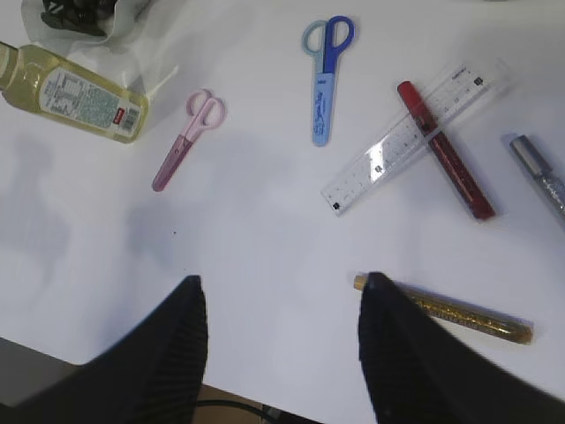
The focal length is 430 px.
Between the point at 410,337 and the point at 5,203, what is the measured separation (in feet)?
2.23

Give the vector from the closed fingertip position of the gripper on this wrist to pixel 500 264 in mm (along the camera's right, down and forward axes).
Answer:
(161, 26, 201)

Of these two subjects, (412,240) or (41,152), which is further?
(41,152)

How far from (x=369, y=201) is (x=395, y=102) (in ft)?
0.29

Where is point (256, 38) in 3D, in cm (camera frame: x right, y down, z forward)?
(-3.0, -16.4, 45.6)

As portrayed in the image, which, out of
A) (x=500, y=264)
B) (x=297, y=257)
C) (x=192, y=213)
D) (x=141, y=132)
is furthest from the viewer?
(x=141, y=132)

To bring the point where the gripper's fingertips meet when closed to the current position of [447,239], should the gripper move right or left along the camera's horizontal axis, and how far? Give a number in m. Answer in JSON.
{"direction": "right", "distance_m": 0.129}

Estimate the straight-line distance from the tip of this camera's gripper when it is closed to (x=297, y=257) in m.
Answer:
0.28

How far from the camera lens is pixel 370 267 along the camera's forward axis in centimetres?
36.6

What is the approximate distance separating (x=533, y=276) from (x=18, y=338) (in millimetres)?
597

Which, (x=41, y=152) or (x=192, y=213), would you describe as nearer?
(x=192, y=213)

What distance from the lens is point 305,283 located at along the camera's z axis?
0.39 meters

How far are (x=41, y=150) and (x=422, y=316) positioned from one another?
0.63 m

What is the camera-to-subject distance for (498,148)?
1.097 ft

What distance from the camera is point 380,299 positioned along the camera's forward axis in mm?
99

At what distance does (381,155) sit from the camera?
1.205ft

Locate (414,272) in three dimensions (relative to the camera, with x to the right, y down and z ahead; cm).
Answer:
(10.4, 6.2, 35.0)

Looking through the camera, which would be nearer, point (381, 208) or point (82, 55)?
point (381, 208)

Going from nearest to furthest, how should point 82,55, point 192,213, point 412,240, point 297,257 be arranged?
1. point 412,240
2. point 297,257
3. point 192,213
4. point 82,55

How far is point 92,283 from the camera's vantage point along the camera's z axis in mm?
518

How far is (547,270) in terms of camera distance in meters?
0.31

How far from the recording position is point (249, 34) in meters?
0.46

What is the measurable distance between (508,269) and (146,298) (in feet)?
1.17

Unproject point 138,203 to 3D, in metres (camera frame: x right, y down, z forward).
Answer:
(-0.169, 0.010, 0.501)

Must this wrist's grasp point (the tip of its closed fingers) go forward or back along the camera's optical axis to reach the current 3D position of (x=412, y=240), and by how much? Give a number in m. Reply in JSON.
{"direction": "forward", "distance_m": 0.233}

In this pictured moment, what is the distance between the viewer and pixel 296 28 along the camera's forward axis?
0.43 m

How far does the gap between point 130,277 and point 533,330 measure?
0.39m
